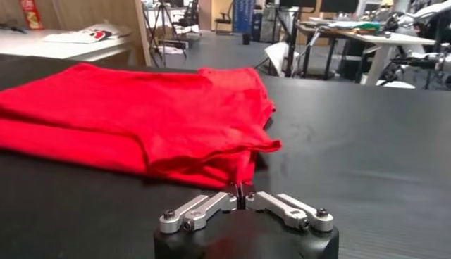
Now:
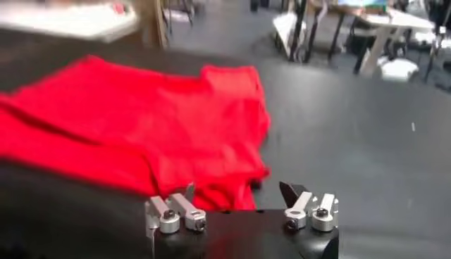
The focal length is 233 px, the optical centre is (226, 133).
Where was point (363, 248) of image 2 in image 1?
out of view
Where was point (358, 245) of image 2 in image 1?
out of view
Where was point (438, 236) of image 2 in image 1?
out of view
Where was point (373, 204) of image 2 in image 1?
out of view
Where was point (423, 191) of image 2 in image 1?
out of view
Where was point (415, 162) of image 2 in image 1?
out of view
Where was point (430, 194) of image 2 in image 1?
out of view
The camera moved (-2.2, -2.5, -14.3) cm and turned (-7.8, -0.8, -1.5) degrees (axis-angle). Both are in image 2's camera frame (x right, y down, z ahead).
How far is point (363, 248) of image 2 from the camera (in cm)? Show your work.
Match in image 1: out of view, so can't triangulate
Estimated depth ≈ 29.0 cm
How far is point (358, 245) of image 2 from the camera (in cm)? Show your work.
Match in image 1: out of view, so can't triangulate
Estimated depth ≈ 29.3 cm
